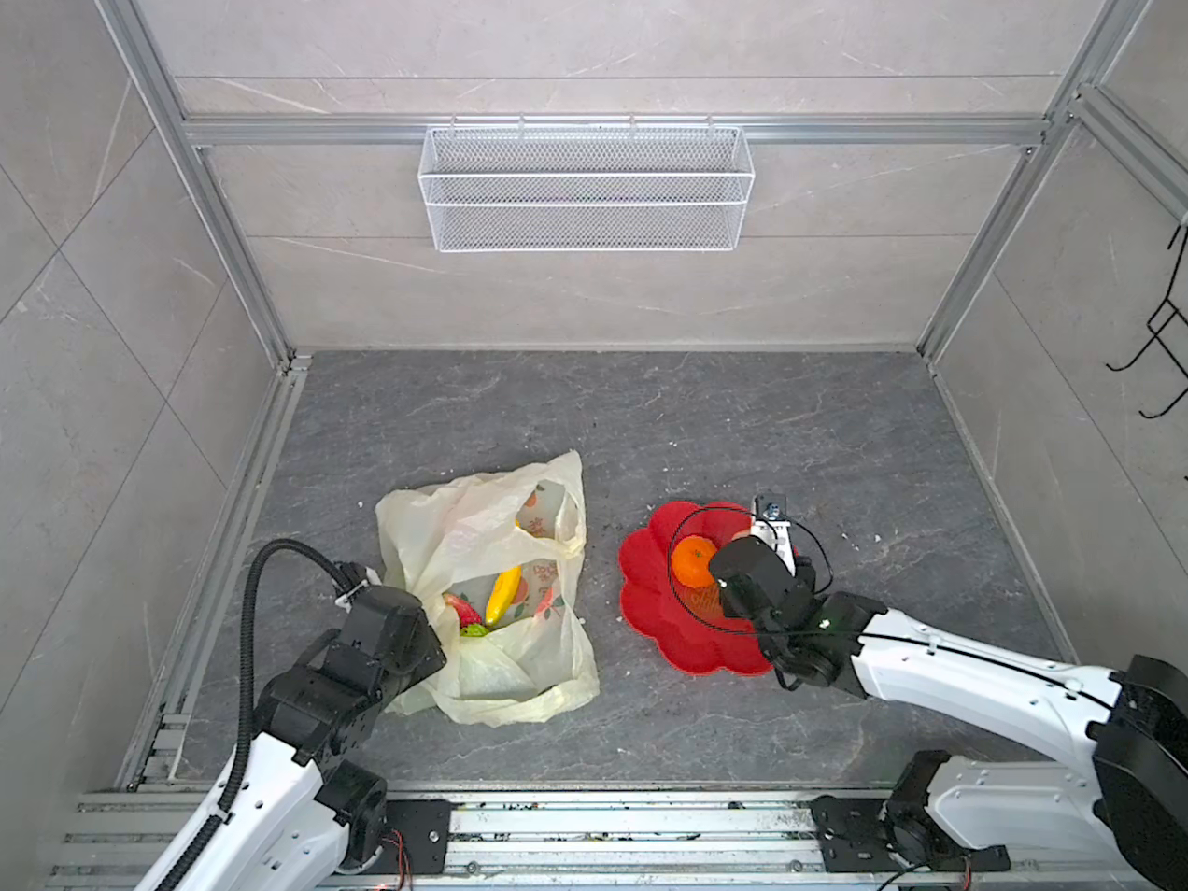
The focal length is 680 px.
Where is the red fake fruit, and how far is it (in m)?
(467, 615), 0.892 m
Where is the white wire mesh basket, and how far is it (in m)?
(478, 198), 0.952 m
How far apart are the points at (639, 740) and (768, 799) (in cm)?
15.8
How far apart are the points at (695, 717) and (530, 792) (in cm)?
21.6
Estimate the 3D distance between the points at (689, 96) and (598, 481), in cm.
56.1
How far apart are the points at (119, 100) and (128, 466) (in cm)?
45.6
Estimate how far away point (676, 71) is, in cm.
88.2
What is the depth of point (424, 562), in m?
0.818
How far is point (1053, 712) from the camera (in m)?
0.463
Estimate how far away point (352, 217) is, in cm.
105.4
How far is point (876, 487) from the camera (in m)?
1.052
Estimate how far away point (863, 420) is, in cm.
113.7
